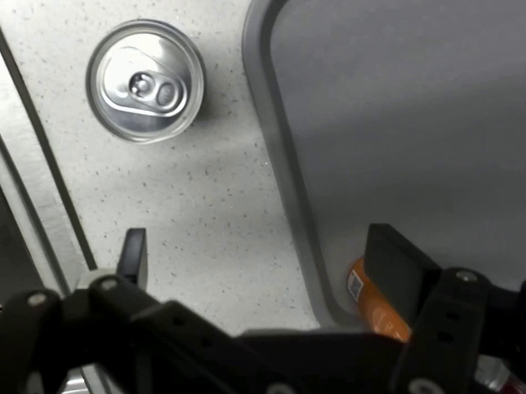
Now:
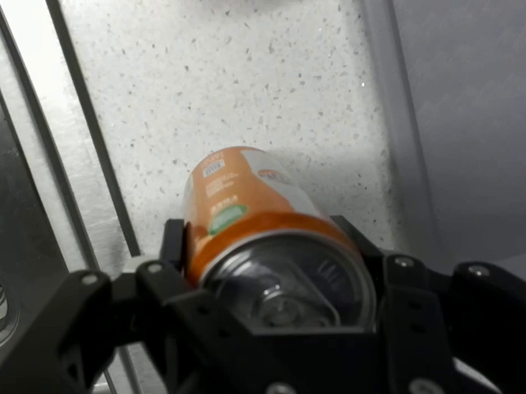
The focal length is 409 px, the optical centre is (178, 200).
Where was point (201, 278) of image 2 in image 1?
moved
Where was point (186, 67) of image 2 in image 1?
[144, 183]
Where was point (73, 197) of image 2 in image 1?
[61, 271]
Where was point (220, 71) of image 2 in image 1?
[169, 186]
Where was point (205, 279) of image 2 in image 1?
moved
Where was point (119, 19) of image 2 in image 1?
[93, 150]
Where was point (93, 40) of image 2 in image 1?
[74, 163]
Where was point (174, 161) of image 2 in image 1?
hidden
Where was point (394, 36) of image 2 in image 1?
[296, 167]
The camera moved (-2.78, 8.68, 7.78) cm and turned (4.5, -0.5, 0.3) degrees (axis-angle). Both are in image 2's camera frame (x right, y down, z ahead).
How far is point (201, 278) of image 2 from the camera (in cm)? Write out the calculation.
Match in image 1: it moved, so can't triangulate
Depth by eye ≈ 12.5 cm
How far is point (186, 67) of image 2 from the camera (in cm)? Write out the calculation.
Match in image 1: (144, 183)
Lens distortion: small
Corrected for the turn = (144, 183) rotated by (-4.5, 0.5, -0.3) degrees = (148, 215)
Shift in y = 215 − 67 = 148 px
Pixels from centre = 215 − 200 = 15 px
Depth = (focal length × move down − pixels from centre × move ahead) / shift = (409 × 8.68 − 15 × 7.78) / 148 = (3550.12 − 116.7) / 148 = 3433.42 / 148 = 23.2 cm
